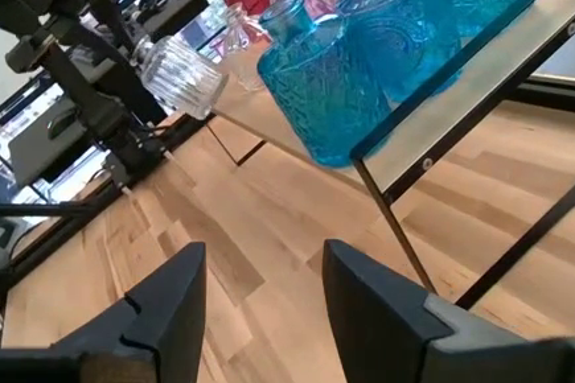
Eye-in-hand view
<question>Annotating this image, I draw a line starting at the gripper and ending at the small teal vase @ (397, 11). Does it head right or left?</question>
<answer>right</answer>
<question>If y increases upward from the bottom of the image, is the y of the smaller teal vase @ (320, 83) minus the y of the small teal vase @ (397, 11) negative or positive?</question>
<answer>negative</answer>
